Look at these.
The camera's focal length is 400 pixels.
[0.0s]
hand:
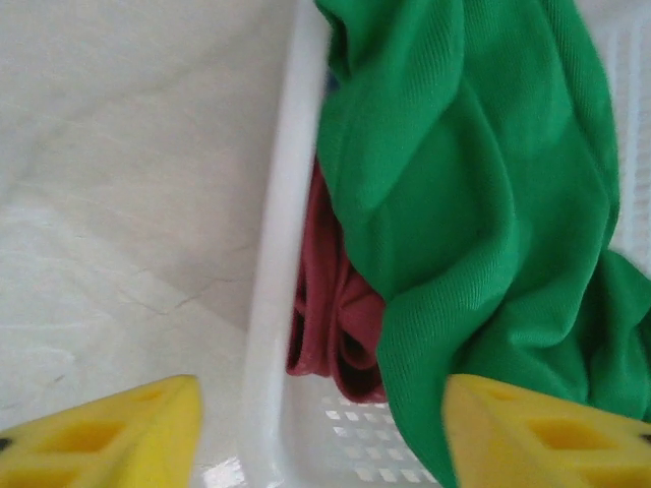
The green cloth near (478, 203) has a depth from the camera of 0.171 m.
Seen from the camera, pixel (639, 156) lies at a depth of 0.350 m.
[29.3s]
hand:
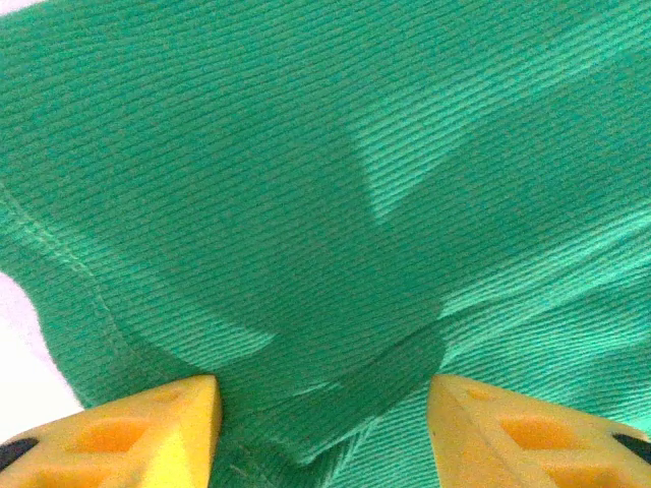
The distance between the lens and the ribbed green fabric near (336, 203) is 0.083 m.
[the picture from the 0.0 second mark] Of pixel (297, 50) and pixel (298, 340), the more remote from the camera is pixel (298, 340).
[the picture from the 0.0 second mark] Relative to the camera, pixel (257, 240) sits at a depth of 0.242 m.
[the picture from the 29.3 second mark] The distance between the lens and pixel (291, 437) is 0.092 m.
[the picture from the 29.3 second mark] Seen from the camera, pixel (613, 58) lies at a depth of 0.082 m.
